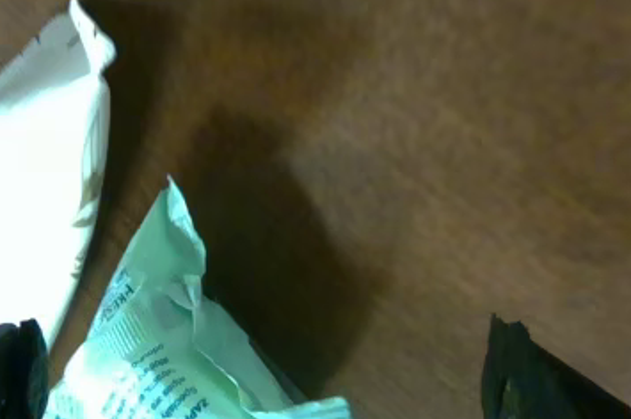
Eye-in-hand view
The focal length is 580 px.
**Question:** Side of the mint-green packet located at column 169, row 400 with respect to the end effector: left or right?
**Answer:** Left

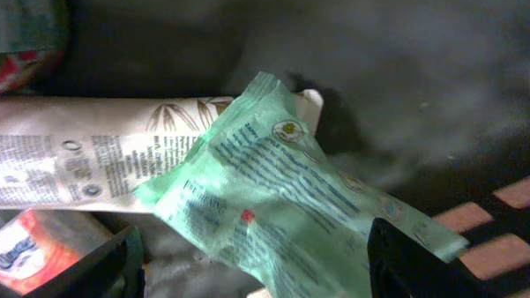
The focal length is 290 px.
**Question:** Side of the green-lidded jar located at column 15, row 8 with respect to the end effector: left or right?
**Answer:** Left

